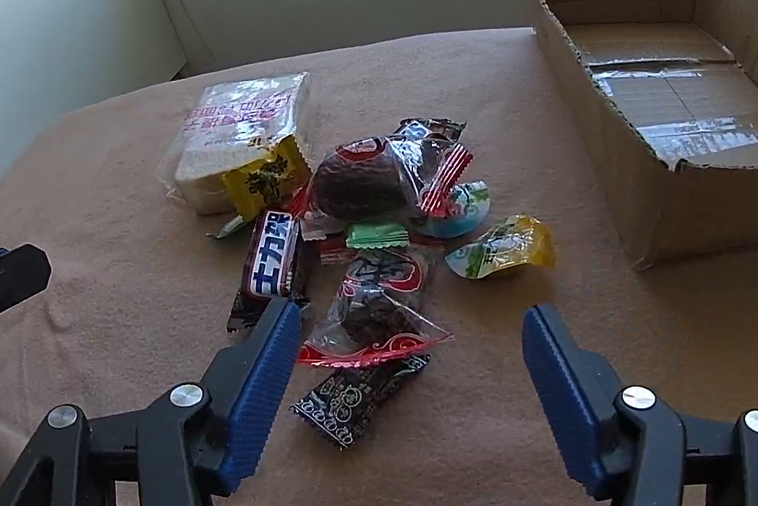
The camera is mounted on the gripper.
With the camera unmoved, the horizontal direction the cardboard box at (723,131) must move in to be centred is left.
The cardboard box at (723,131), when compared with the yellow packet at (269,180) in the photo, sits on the right.
